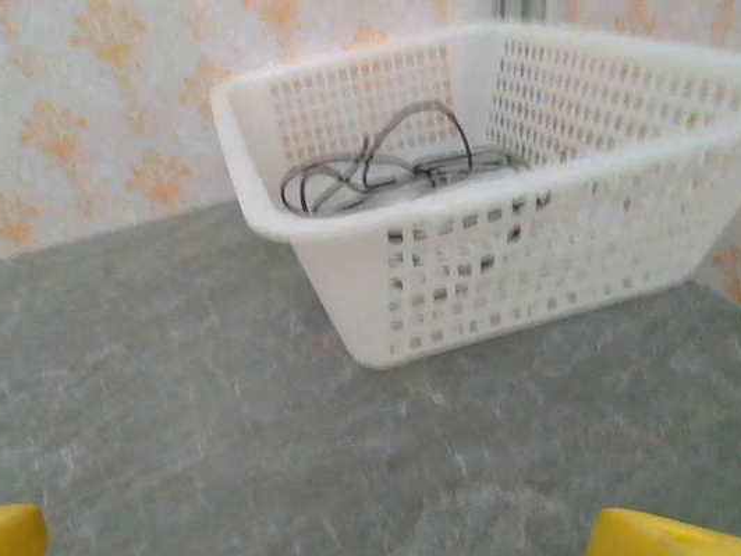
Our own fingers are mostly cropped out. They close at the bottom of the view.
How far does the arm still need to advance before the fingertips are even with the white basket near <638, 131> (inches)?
10.9 in

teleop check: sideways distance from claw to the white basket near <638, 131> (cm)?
Right by 19.4 cm

